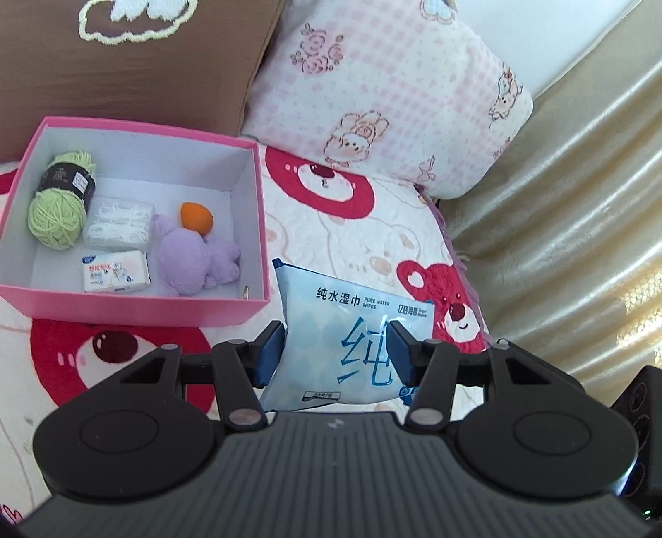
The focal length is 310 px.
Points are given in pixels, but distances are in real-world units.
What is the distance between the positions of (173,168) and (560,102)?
38.73 inches

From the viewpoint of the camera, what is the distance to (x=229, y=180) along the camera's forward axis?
0.41 m

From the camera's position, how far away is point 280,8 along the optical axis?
1.044ft

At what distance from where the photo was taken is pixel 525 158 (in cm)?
74.9

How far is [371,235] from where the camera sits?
550 mm

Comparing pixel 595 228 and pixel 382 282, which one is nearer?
pixel 382 282

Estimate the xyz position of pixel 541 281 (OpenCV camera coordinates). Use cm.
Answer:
(57.2, 7.3, 71.1)

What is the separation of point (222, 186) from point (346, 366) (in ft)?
1.15

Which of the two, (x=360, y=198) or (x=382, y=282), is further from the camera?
(x=360, y=198)

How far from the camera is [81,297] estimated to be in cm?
19.1

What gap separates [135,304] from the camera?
226 mm

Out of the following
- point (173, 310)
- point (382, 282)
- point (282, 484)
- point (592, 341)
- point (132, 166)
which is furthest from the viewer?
point (592, 341)

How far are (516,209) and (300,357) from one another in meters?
0.92

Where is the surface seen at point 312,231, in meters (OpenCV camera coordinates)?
(-0.033, -0.037, 0.484)

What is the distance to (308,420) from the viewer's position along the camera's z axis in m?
0.06

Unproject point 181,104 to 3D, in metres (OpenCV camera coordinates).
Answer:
(-0.201, -0.199, 0.338)

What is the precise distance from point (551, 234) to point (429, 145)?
0.45 m

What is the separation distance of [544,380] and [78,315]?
353 millimetres

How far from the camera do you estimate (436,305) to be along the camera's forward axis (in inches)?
21.68

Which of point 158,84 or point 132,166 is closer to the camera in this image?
point 158,84

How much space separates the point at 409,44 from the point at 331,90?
15.1cm

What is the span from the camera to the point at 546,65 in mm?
623

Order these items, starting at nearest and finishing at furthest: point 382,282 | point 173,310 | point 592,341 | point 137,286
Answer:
point 173,310
point 137,286
point 382,282
point 592,341
